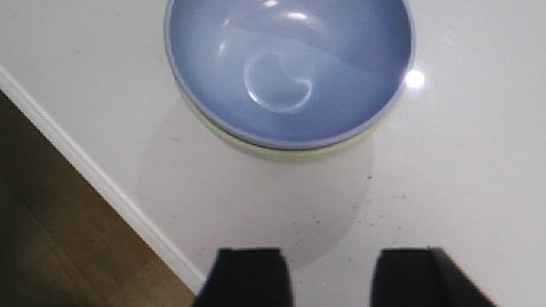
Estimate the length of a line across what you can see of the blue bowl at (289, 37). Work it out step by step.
Actual size ≈ 13.4 cm
Edge pixels: (165, 38), (412, 38)
Size in pixels = 412 - 165 = 247 px
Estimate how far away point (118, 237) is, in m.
1.066
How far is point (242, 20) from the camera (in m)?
0.360
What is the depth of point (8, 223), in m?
1.067
